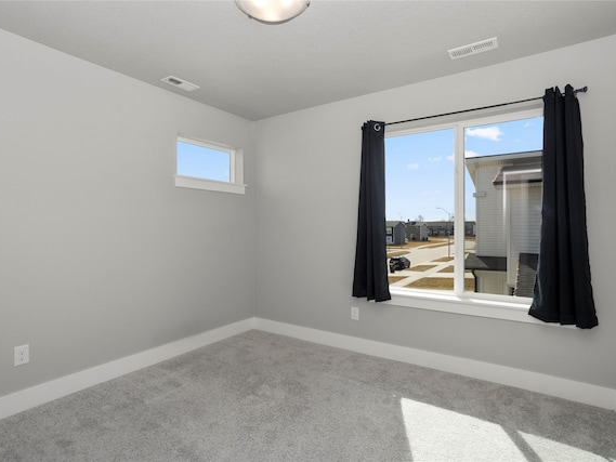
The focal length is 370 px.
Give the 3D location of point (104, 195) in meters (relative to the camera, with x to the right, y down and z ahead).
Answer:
(-1.59, -0.28, 2.81)

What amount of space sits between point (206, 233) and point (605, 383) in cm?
339

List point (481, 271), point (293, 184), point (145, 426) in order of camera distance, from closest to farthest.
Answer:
1. point (145, 426)
2. point (481, 271)
3. point (293, 184)

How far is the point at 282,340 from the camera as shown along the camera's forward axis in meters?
3.83

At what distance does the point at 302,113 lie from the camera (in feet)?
12.7

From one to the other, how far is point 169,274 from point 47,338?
1052 millimetres

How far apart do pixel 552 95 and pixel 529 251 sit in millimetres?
1138

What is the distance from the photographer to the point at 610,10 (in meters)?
2.17

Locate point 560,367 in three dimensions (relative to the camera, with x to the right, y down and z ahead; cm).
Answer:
(178, 96, 264)

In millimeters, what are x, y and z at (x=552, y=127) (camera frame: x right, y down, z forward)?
(1681, -715, 2573)

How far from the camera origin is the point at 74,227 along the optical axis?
8.60 ft

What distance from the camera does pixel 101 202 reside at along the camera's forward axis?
110 inches

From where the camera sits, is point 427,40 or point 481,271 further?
point 481,271

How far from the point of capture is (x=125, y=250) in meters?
2.96

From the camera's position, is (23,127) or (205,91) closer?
(23,127)

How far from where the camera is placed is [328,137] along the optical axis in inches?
146

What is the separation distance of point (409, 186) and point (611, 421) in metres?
2.15

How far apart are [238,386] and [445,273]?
1.97m

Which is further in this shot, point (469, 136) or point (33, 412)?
point (469, 136)

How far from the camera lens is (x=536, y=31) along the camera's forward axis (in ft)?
7.84

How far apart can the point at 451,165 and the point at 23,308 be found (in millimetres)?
3406

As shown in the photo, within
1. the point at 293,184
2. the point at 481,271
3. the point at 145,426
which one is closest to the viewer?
the point at 145,426

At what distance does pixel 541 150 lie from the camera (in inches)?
109
